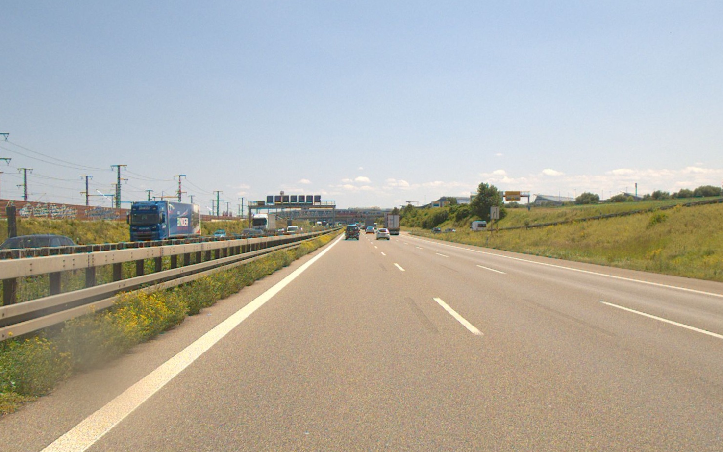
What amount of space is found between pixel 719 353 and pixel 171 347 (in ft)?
23.1

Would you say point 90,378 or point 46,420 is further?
point 90,378

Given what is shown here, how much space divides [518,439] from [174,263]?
1205cm

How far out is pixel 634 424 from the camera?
6194 millimetres

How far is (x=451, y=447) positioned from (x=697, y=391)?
341 centimetres

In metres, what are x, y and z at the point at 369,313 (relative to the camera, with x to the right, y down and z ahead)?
(0.14, 1.52, 14.48)

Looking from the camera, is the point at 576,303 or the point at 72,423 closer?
the point at 72,423

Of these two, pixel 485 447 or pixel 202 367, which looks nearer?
pixel 485 447

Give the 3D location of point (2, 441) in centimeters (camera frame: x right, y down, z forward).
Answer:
(-255, 146, 568)

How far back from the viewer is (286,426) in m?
6.17

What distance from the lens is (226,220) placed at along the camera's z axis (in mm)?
27647

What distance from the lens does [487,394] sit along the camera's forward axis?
24.2 feet

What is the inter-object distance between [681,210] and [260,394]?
58.0 metres

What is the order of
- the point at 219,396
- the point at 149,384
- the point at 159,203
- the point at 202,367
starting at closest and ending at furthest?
the point at 219,396 → the point at 149,384 → the point at 202,367 → the point at 159,203

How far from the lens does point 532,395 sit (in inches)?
292

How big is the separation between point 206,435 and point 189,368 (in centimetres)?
286

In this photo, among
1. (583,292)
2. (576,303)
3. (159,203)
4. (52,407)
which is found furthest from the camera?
(159,203)

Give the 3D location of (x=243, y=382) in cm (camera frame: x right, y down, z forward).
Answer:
(-118, 149, 794)

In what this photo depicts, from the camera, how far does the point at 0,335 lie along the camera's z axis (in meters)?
7.42

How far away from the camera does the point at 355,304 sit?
1614cm

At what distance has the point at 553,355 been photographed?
9.79m

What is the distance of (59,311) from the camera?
9199mm

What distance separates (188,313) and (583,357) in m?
6.91
